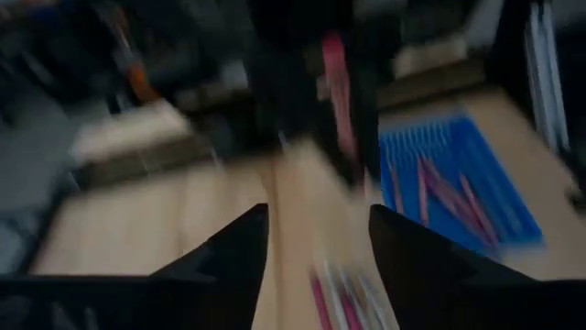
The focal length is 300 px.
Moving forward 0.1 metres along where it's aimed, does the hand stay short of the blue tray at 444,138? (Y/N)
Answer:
Y
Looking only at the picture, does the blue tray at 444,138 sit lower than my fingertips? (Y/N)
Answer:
N
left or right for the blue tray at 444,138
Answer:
right
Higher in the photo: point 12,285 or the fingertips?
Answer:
the fingertips
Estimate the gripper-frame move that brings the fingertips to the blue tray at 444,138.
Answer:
0.165 metres right, then 0.032 metres down, then 0.244 metres forward
